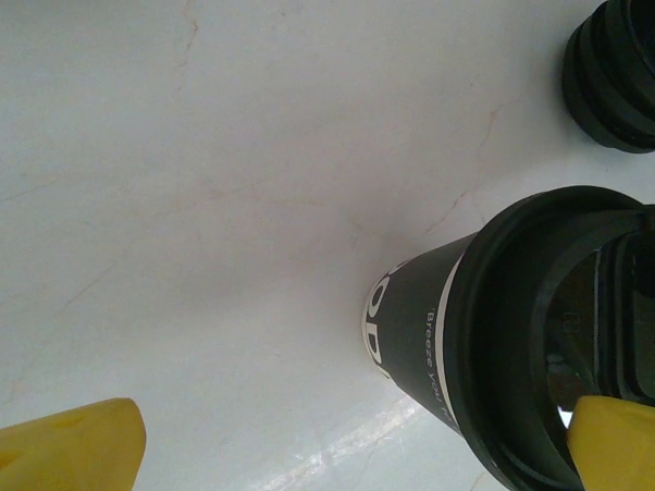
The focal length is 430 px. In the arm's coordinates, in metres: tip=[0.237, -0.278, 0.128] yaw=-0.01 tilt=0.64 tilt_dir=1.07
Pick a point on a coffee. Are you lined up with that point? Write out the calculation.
Coffee: pixel (522, 348)
Spot straight below the gripper: (276, 361)
Error right in the picture ~ 0.036 m
Error up in the picture ~ 0.014 m
Picture right, in the arm's axes = (cos(yaw), sin(yaw)) = (cos(-0.01), sin(-0.01)) = (1.000, -0.010)
Picture up, in the arm's axes = (-sin(yaw), cos(yaw)) = (0.010, 1.000)
Move = error right * picture right + error up * picture up = 0.036 * (1.000, -0.010) + 0.014 * (0.010, 1.000) = (0.036, 0.014) m
Goal = tip + move = (0.237, -0.278) + (0.036, 0.014) = (0.273, -0.264) m
Length of the move = sqrt(0.036**2 + 0.014**2) = 0.039 m
Lined up (within 0.02 m)? 0.039 >= 0.02, so no
